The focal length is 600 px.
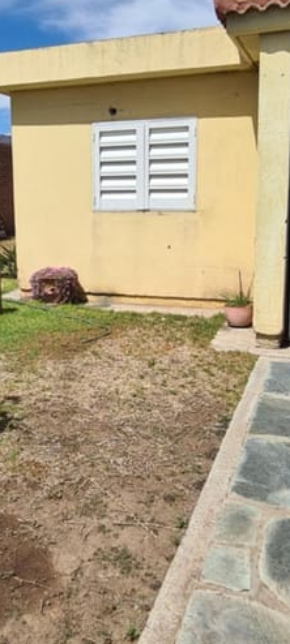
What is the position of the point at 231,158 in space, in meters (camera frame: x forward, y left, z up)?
(7.95, -1.13, 2.18)

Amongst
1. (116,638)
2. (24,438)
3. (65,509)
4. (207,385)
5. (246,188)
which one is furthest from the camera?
(246,188)

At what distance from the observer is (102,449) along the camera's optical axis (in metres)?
4.25

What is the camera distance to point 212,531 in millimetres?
3238

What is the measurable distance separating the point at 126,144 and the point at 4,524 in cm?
625

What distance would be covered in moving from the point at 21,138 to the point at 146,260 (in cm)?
270

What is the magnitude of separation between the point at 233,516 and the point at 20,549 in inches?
45.2

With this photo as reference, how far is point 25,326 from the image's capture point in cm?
770

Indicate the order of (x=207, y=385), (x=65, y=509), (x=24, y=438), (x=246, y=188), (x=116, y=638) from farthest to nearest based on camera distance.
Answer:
1. (x=246, y=188)
2. (x=207, y=385)
3. (x=24, y=438)
4. (x=65, y=509)
5. (x=116, y=638)

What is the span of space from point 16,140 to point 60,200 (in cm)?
118

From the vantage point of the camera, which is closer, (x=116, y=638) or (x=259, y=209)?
(x=116, y=638)

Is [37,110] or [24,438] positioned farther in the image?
[37,110]

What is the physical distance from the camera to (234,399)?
527 cm

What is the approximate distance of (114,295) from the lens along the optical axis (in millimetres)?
8948

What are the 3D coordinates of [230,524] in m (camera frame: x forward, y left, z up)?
(3.30, -0.44, -1.06)

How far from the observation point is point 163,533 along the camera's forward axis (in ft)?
10.7

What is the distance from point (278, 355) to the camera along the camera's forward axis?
6.53 metres

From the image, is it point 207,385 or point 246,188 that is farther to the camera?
point 246,188

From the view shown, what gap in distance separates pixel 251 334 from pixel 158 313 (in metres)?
1.54

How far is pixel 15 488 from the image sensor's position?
3.68 m

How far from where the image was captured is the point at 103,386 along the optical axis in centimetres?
556

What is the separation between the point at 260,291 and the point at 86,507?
150 inches

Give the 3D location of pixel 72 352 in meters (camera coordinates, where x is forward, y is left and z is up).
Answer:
(6.59, 0.81, -0.33)
